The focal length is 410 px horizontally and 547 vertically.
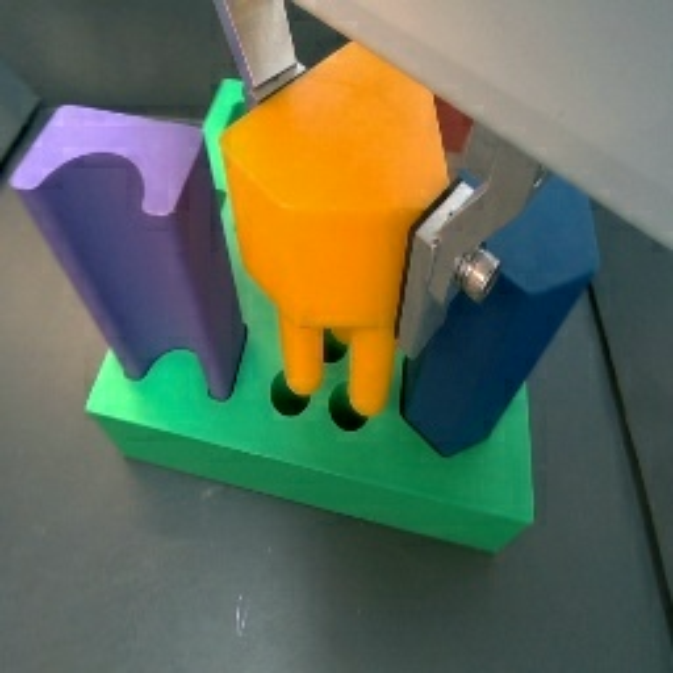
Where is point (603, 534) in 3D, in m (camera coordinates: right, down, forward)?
(0.162, 0.088, 0.240)

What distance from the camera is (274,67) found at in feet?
0.459

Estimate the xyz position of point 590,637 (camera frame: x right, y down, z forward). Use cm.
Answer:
(14.0, 12.1, 21.8)

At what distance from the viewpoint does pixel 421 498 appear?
0.655ft

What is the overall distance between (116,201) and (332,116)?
9.0cm

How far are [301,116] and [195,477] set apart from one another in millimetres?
181

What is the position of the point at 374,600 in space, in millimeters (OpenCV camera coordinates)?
(25, 109, 223)

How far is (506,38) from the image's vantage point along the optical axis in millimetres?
63

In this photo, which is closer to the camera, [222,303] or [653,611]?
[222,303]

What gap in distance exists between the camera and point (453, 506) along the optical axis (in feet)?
0.650

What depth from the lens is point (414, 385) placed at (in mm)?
194

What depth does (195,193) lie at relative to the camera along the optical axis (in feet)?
0.487

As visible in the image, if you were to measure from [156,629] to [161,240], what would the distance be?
0.539ft

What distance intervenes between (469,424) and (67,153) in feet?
0.585

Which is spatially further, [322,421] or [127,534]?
[127,534]

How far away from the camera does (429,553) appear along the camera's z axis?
0.767ft

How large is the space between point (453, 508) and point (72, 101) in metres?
0.437

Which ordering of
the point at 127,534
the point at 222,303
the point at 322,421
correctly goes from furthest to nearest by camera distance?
the point at 127,534 → the point at 322,421 → the point at 222,303

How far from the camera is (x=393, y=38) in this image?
0.246 feet

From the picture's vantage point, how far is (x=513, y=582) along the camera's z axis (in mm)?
228

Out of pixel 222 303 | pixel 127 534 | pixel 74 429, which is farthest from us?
pixel 74 429

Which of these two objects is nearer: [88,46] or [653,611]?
[653,611]

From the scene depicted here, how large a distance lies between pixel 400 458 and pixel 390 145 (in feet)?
0.400
